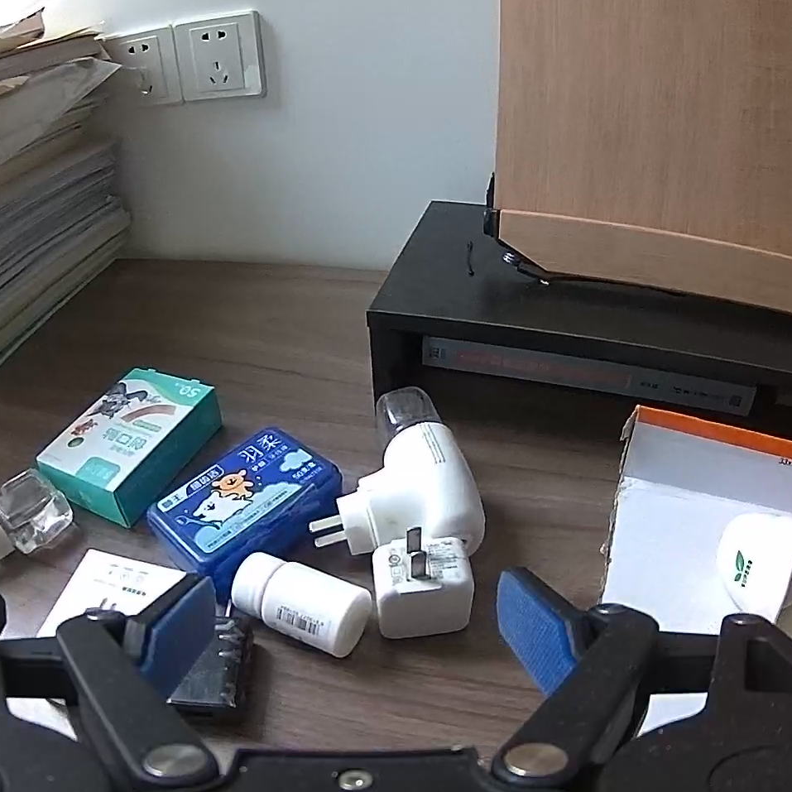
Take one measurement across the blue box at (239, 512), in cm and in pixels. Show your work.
Physical size ≈ 9.0 cm
Opposite edges: (176, 561), (317, 454)
Size in the image = √((317 − 176)² + (561 − 454)²) = 177 px
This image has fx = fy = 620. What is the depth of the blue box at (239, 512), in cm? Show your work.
Depth = focal length × physical size / size in the image = 620 × 9.0 / 177 = 31.5 cm
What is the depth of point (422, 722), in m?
0.237
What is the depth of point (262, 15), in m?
0.440
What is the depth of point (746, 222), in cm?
30.8
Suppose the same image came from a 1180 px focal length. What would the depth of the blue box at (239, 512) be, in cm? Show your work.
Depth = focal length × physical size / size in the image = 1180 × 9.0 / 177 = 60.0 cm
